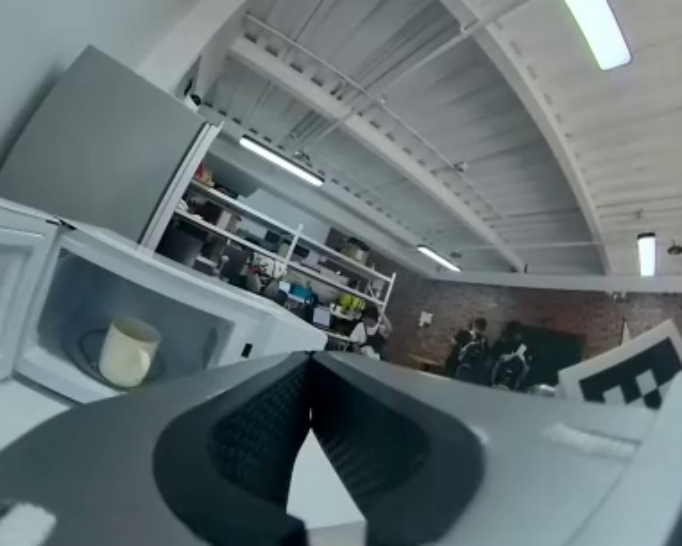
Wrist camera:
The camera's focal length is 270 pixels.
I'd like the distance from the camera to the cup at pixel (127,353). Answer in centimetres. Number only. 32
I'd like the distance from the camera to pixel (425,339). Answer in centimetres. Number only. 418
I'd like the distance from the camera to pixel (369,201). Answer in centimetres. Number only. 377
